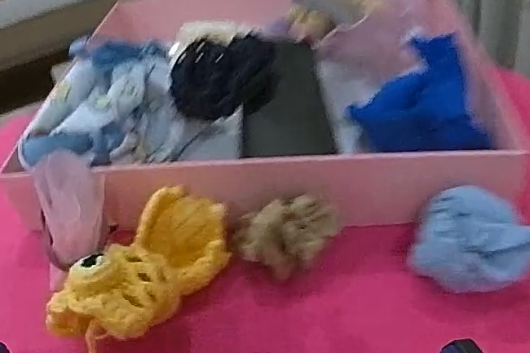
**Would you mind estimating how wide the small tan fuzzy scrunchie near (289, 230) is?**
Probably around 2.0 inches.

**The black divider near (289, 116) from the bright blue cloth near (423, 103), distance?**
Close to 3.1 inches.

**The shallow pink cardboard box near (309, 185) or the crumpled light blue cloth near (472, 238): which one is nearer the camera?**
Should be the crumpled light blue cloth.

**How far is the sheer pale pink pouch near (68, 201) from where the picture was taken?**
Depth: 8.7 inches.

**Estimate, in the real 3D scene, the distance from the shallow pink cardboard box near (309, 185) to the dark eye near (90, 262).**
My estimate is 4.3 inches.

